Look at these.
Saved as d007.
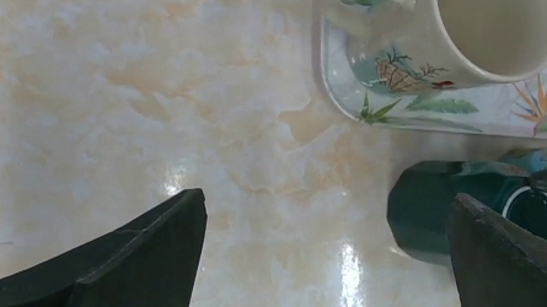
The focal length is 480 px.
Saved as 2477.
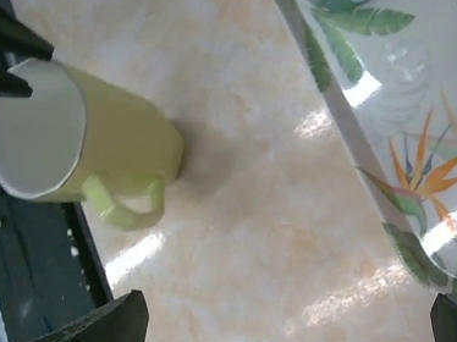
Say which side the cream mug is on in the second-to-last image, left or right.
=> Right.
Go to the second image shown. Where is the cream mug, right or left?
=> Left.
